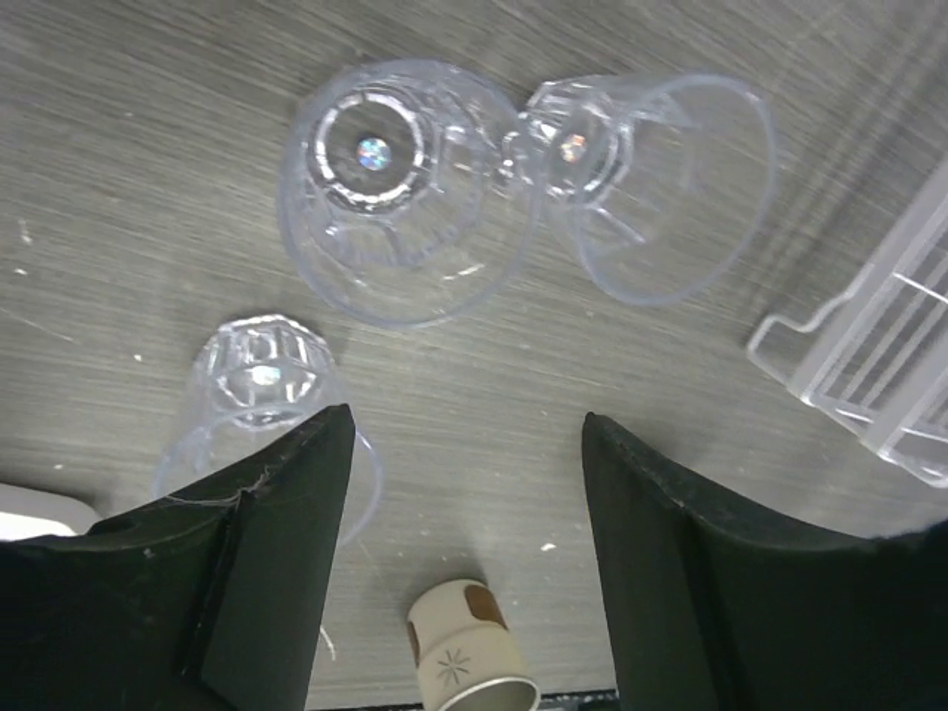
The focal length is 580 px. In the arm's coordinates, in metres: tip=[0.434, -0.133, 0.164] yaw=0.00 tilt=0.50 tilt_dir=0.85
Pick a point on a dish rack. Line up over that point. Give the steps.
Dish rack: pixel (874, 363)
Spot straight below the gripper: (362, 245)
Offset right in the picture ≈ 0.392 m
Offset up in the picture ≈ -0.133 m
Picture right, in the arm's axes = (cos(yaw), sin(yaw)) = (cos(0.00), sin(0.00)) = (1.000, 0.000)
Picture up, in the arm's axes = (-sin(yaw), cos(yaw)) = (0.000, 1.000)
Move = offset right · picture right + offset up · picture up = 0.392 · (1.000, 0.000) + (-0.133) · (0.000, 1.000) = (0.392, -0.133) m
Goal = tip + move = (0.434, -0.133) + (0.392, -0.133) = (0.826, -0.266) m
Length of the move = √(0.392² + (-0.133)²) = 0.414 m
Lined up to begin with (within 0.02 m)? 0.414 ≥ 0.02, so no
